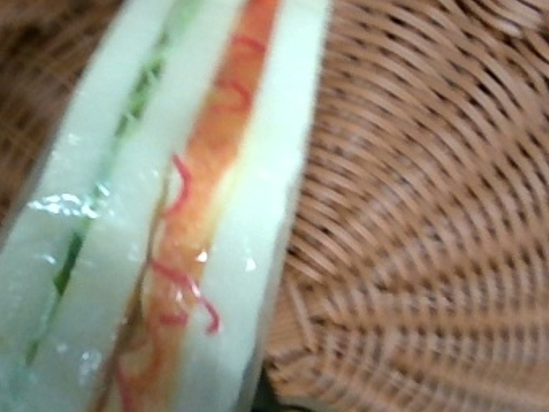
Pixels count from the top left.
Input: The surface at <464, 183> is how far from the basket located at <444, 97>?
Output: about 2.5 cm
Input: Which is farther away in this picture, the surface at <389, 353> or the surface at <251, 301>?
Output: the surface at <389, 353>
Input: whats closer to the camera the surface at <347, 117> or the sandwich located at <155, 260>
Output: the sandwich located at <155, 260>
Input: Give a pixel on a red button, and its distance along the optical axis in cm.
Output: not in view
